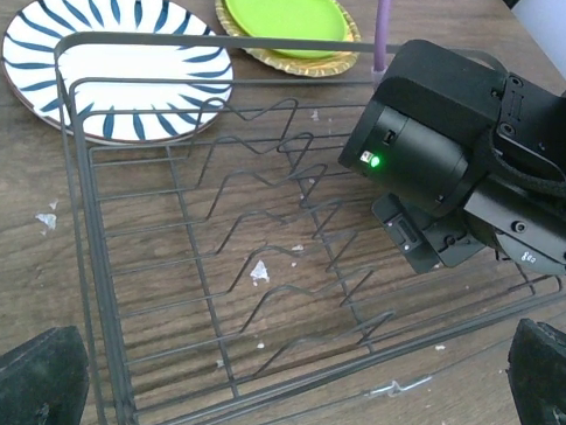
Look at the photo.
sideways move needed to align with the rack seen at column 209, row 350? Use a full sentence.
The lateral offset of the rack seen at column 209, row 350 from the gripper fingertips is 2.4in left.
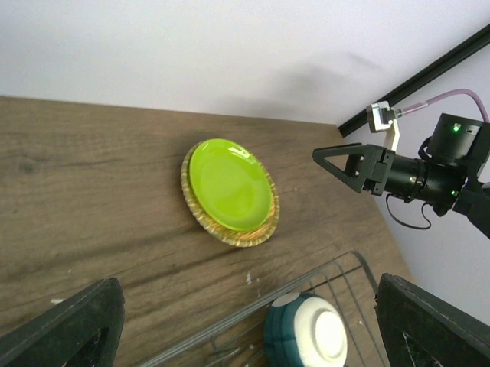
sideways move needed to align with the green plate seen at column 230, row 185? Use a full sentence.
The lateral offset of the green plate seen at column 230, row 185 from the gripper fingertips is 1.1in left.
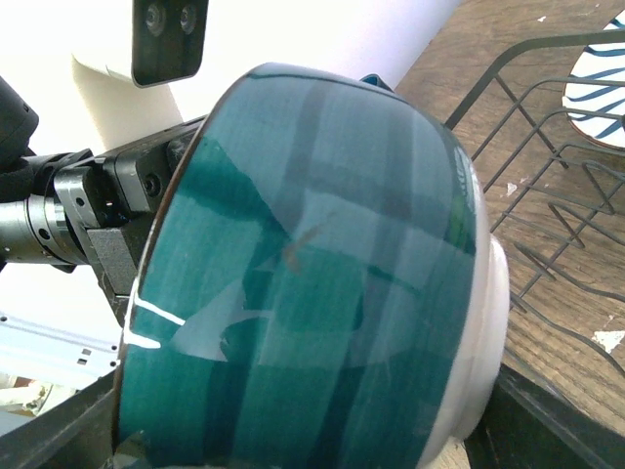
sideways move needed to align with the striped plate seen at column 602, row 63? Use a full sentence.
The lateral offset of the striped plate seen at column 602, row 63 from the gripper fingertips is 10.2in right.
